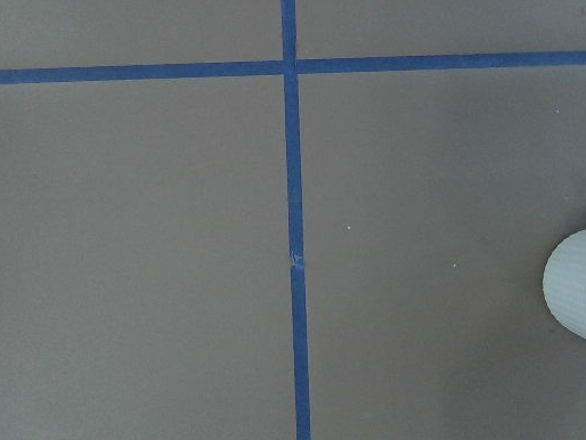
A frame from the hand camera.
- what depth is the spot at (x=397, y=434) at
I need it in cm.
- Looks like 38.1 cm.
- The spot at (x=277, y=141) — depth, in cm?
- 36.8 cm, roughly.
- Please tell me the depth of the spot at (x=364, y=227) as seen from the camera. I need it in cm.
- Maybe 37.4 cm.
